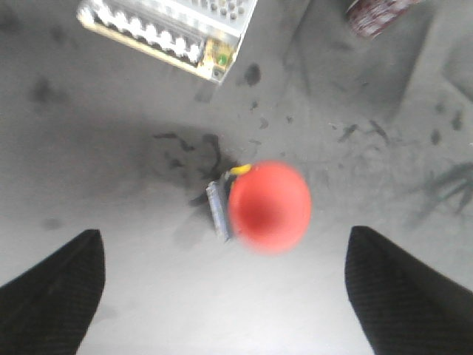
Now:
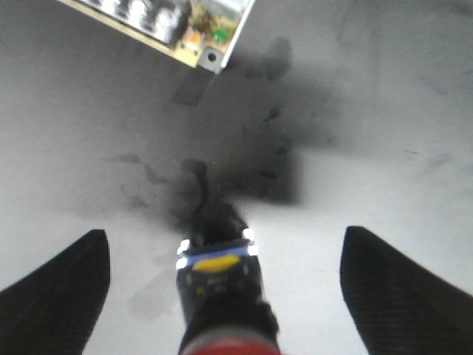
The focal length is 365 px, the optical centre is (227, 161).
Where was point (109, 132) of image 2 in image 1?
[157, 119]
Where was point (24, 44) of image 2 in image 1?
[105, 69]
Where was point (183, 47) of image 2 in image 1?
[200, 67]
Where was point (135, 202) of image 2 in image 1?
[174, 163]
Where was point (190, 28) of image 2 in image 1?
[205, 56]
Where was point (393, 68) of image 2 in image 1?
[316, 78]
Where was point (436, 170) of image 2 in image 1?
[351, 135]
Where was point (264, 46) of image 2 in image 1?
[244, 68]
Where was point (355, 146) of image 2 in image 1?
[303, 122]
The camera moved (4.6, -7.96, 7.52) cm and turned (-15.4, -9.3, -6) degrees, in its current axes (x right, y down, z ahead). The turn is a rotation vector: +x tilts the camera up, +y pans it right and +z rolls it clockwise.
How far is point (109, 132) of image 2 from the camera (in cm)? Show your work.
Match in image 1: (157, 119)
Lens distortion: small
With the camera's turn undone = (157, 119) rotated by (15.4, 9.3, 6) degrees = (225, 11)
Disparity in y = 11 - 132 = -121 px
Pixels from centre = 11 - 161 = -150 px
Depth = (focal length * move down - pixels from centre * move ahead) / disparity = (365 * (-7.96) - (-150) * 7.52) / (-121) = (-2905.4 - (-1128)) / (-121) = -1777.4 / (-121) = 14.7 cm
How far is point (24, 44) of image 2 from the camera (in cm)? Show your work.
Match in image 1: (105, 69)
Lens distortion: small
With the camera's turn undone = (105, 69) rotated by (15.4, 9.3, 6) degrees = (174, -50)
Disparity in x = 174 - 24 = 150 px
Pixels from centre = 174 - 227 = -53 px
Depth = (focal length * move right - pixels from centre * move ahead) / disparity = (365 * 4.6 - (-53) * 7.52) / 150 = (1679 - (-398.56)) / 150 = 2077.56 / 150 = 13.9 cm
